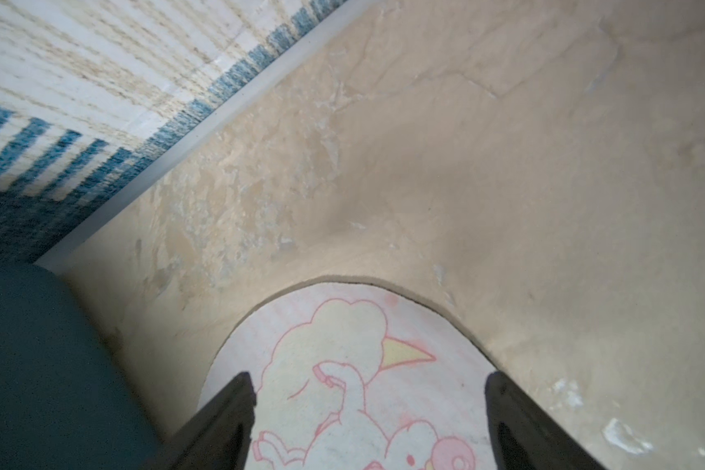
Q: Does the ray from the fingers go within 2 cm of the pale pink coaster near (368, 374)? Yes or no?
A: no
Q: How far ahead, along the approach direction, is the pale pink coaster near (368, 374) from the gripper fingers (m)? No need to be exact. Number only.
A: 0.03
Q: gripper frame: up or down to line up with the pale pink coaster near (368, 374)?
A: down
